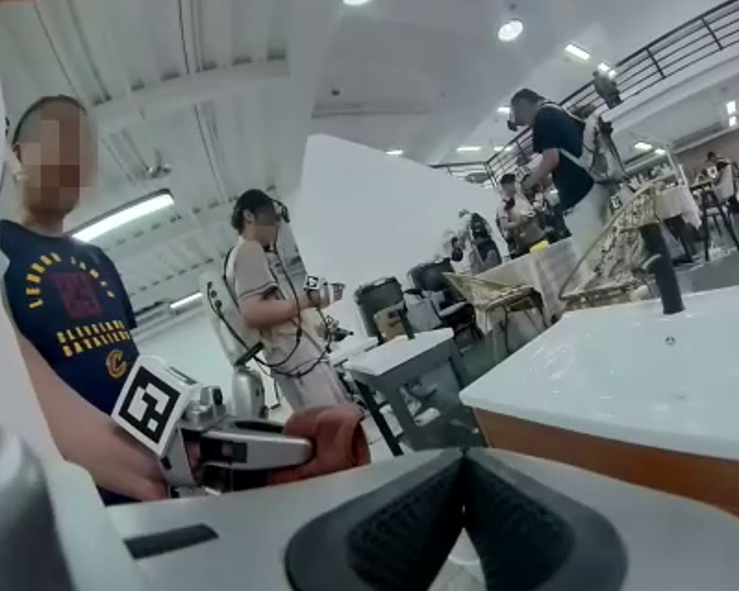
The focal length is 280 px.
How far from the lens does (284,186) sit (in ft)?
10.94

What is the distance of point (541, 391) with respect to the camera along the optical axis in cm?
34.3

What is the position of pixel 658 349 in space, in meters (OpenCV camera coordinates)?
(0.485, 0.088, 0.306)

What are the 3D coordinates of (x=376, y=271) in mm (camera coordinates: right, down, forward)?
(88, -311, 3675)

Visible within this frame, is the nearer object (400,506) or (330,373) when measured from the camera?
(400,506)

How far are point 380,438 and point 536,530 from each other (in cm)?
246.0

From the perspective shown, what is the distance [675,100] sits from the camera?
86.42 inches

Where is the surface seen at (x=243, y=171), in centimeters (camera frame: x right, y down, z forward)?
(-139.1, -130.2, 297.1)

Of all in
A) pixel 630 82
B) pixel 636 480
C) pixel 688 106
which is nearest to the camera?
pixel 636 480

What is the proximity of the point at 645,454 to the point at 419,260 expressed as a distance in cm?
384.5

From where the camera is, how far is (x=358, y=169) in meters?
4.05

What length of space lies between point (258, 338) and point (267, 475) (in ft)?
3.25

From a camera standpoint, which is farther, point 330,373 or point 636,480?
point 330,373

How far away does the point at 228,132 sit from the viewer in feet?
7.55

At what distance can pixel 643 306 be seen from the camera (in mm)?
385

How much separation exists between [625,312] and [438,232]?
3947 millimetres

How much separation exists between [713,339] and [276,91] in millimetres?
2641

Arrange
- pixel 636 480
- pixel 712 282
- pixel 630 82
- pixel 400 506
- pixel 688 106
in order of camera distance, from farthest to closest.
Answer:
pixel 630 82 > pixel 688 106 > pixel 712 282 > pixel 636 480 > pixel 400 506

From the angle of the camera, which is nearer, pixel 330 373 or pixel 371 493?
pixel 371 493

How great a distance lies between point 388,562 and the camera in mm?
60

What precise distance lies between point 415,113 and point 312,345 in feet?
16.81

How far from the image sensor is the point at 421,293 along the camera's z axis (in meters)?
2.83

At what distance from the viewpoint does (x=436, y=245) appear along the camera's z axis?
4.10 m
